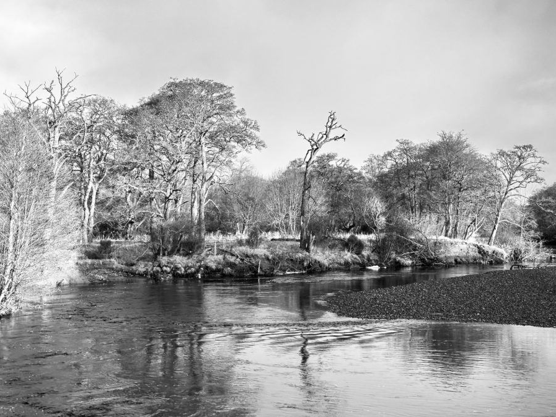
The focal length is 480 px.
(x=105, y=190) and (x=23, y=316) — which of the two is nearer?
(x=23, y=316)

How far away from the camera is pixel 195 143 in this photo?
128 ft

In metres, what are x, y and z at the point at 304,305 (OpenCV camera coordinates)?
(1.14, 4.16, 20.66)

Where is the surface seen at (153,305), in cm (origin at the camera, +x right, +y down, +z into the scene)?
(-522, 408, 2046)

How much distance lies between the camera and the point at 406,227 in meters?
41.0

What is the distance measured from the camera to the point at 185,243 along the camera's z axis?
33690mm

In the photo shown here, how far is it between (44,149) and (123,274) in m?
14.2

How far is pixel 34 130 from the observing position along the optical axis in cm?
1794

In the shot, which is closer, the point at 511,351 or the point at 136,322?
the point at 511,351

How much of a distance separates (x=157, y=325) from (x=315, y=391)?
27.2 feet

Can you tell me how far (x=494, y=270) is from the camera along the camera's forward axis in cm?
3387

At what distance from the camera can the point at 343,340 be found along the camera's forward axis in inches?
562

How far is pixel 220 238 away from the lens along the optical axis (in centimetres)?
3911

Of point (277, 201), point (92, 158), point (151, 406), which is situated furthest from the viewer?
point (277, 201)

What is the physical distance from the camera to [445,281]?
25.5 meters

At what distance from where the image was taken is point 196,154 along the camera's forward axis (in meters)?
38.2

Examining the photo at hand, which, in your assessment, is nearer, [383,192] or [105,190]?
[105,190]

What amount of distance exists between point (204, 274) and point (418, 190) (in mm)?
32405

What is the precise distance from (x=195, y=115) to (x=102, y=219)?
567 inches

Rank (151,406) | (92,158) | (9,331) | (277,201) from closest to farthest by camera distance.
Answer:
(151,406), (9,331), (92,158), (277,201)

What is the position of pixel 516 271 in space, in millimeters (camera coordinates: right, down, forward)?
(14847, 3896, 29741)

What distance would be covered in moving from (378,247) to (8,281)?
29.5 meters

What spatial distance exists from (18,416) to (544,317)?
15.2 metres
